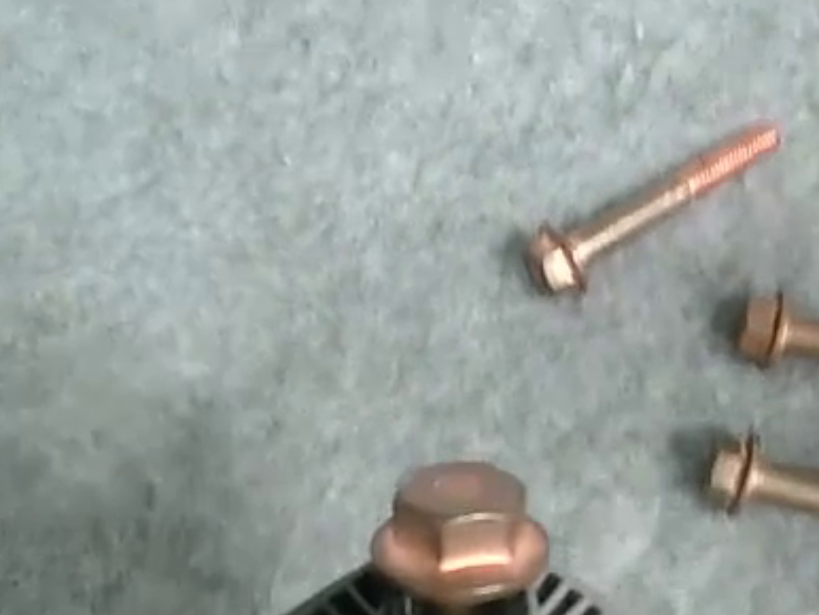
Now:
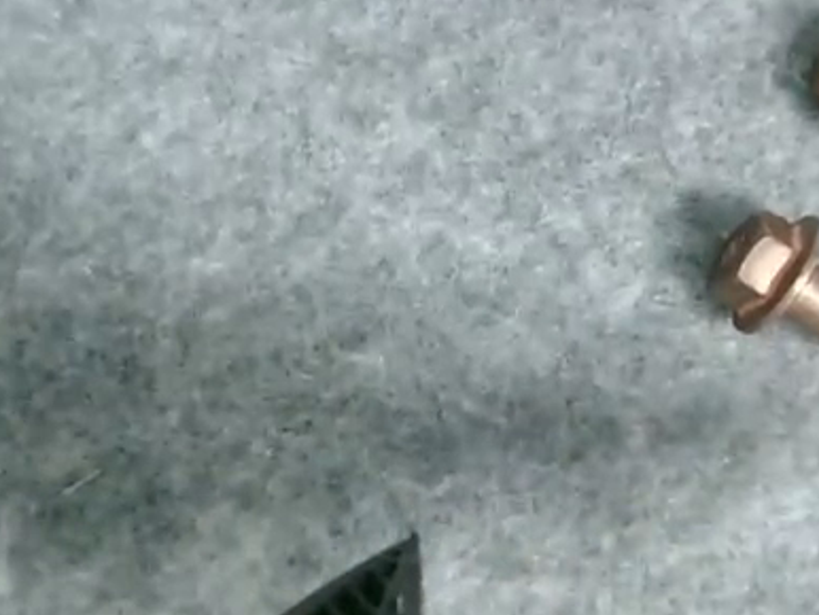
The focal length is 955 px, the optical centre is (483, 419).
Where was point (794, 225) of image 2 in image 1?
[741, 439]
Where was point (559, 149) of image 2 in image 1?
[581, 430]
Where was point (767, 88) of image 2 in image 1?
[705, 355]
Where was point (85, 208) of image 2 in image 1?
[300, 547]
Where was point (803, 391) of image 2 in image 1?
[791, 545]
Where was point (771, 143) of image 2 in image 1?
[719, 388]
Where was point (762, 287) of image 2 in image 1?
[729, 485]
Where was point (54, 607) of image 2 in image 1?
out of view
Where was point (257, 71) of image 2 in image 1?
[384, 435]
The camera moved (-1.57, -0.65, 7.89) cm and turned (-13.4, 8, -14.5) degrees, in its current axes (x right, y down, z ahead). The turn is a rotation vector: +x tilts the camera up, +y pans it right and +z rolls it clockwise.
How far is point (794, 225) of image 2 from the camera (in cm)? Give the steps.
Match in image 1: (741, 439)
Lens distortion: small
With the camera's turn undone = (741, 439) rotated by (13.4, -8, 14.5) degrees = (621, 264)
Shift in x = 621 − 794 = -173 px
Pixels from centre = 621 − 483 = 138 px
Depth = (focal length × move right − pixels from centre × move ahead) ÷ shift = (955 × (-1.57) − 138 × 7.89) ÷ (-173) = (-1499.35 − 1088.82) ÷ (-173) = -2588.17 ÷ (-173) = 15.0 cm
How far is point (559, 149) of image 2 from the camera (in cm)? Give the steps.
Match in image 1: (581, 430)
Lens distortion: small
With the camera's turn undone = (581, 430) rotated by (13.4, -8, 14.5) degrees = (472, 214)
Shift in x = 472 − 559 = -87 px
Pixels from centre = 472 − 483 = -11 px
Depth = (focal length × move right − pixels from centre × move ahead) ÷ shift = (955 × (-1.57) − (-11) × 7.89) ÷ (-87) = (-1499.35 − (-86.79)) ÷ (-87) = -1412.56 ÷ (-87) = 16.2 cm
